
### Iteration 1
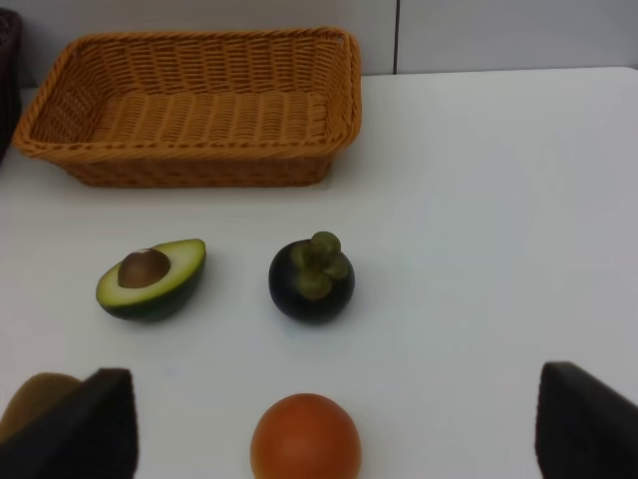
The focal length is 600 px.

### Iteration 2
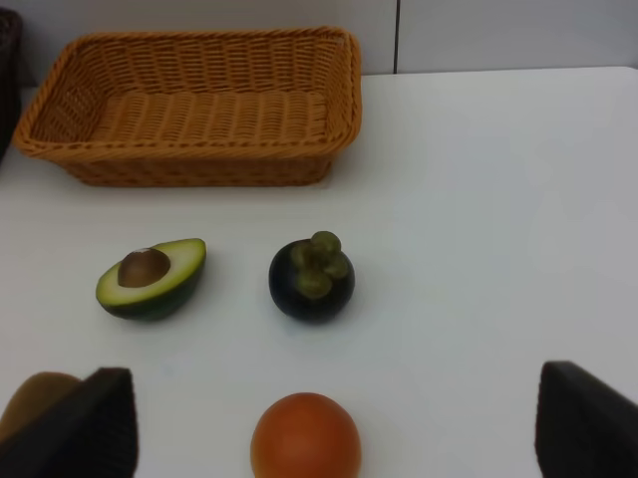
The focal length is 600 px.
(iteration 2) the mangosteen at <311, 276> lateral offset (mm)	7 left
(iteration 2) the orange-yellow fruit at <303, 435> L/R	left
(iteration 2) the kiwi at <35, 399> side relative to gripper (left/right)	left
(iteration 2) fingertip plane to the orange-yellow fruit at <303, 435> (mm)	168
